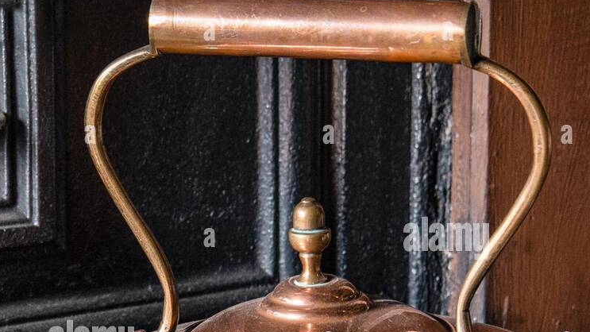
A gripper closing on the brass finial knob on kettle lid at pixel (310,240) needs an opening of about 1.6 centimetres.
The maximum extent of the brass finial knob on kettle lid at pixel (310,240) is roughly 3.4 centimetres.
